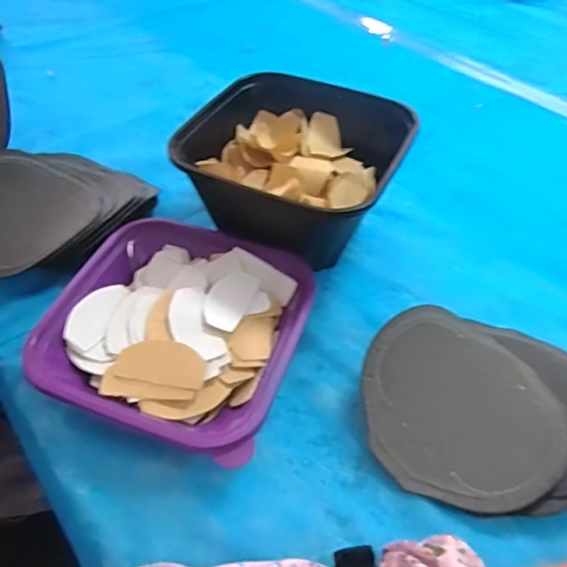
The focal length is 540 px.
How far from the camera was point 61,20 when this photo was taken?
0.904m

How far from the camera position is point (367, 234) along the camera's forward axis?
532 millimetres

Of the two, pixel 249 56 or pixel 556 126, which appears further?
pixel 249 56

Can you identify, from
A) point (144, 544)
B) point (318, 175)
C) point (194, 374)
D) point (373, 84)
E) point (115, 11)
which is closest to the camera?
point (144, 544)

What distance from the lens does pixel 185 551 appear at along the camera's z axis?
1.086 feet

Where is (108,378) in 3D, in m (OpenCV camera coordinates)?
(-0.123, 0.066, 0.377)

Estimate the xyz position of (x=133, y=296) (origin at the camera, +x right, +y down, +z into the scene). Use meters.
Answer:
(-0.122, 0.010, 0.435)

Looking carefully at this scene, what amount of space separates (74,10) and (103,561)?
0.946 m

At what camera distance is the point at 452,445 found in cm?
37.6

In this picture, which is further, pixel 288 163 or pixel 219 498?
pixel 288 163

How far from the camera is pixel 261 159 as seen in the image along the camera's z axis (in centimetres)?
50.7

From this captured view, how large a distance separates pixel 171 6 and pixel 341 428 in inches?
32.63

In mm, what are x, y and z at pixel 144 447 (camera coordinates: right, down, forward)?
(-94, 110, 366)

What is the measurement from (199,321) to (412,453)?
174 millimetres

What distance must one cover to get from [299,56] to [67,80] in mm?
333

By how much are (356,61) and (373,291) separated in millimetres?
445

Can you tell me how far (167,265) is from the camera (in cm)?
46.3

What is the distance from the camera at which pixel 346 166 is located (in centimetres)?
49.1

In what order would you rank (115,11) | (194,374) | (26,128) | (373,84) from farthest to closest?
1. (115,11)
2. (373,84)
3. (26,128)
4. (194,374)

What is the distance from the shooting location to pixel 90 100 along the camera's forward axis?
2.287 ft

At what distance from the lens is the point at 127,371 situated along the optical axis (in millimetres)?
381

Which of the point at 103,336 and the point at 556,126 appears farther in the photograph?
the point at 556,126

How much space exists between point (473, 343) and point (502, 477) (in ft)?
0.322
